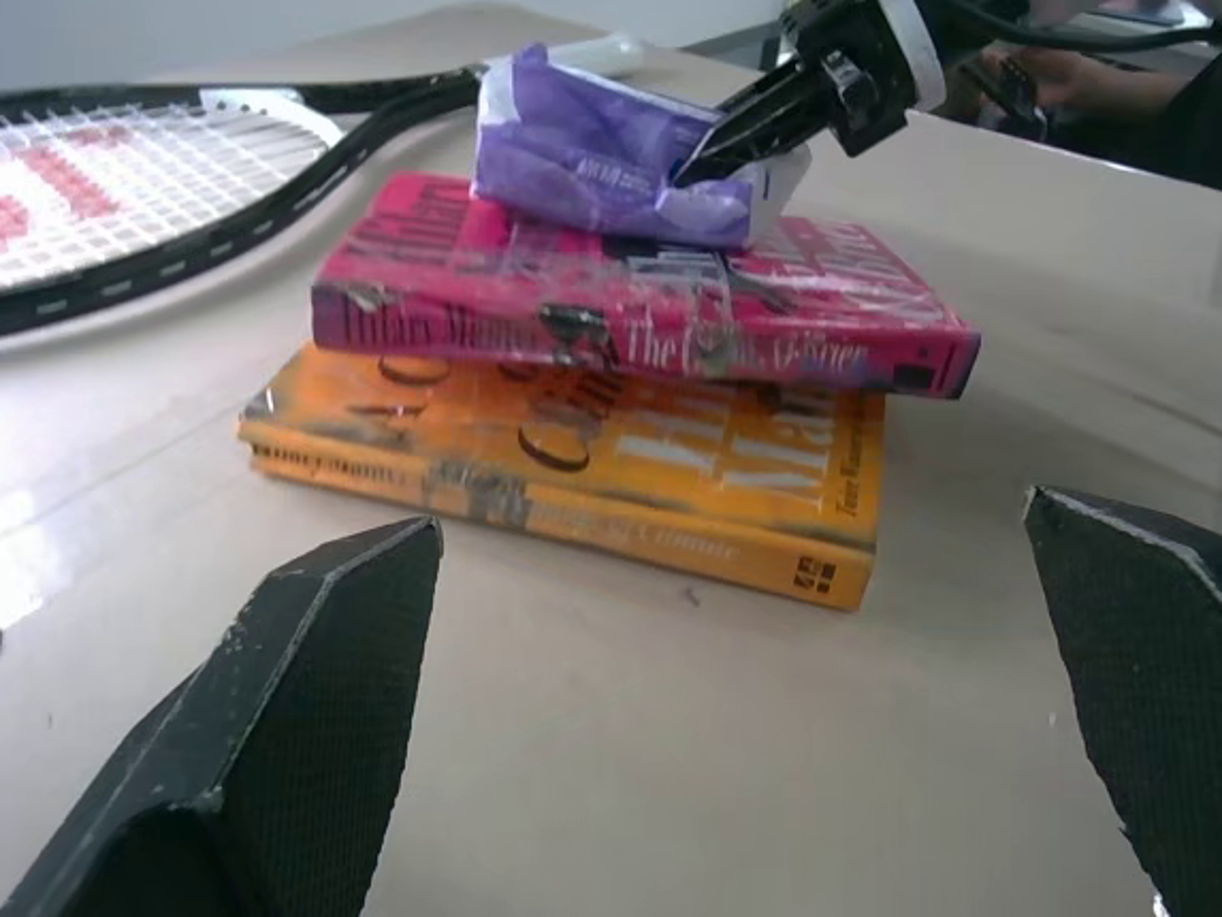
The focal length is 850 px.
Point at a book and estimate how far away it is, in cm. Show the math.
Position in the image: (747, 485)
Endpoints: (252, 449), (879, 501)
Size in the image = √((879 − 252)² + (501 − 449)²) = 629 px
Actual size ≈ 21.6 cm
Depth = focal length × actual size ÷ size in the image = 850 × 21.6 ÷ 629 = 29.2 cm
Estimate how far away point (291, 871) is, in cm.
6.5
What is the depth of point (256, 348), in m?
0.356
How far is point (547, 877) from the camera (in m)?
0.202
